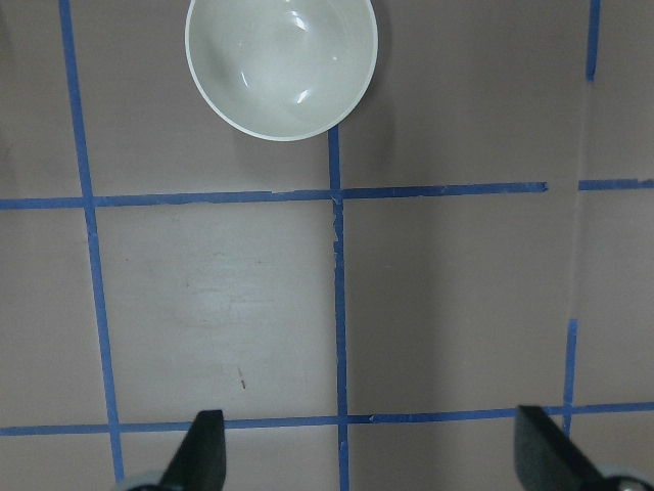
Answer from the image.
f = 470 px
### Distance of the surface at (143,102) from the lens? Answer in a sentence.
The depth is 444 millimeters.

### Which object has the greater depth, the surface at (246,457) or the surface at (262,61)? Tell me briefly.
Farther: the surface at (246,457)

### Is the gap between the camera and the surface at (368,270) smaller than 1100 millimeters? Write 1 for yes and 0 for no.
1

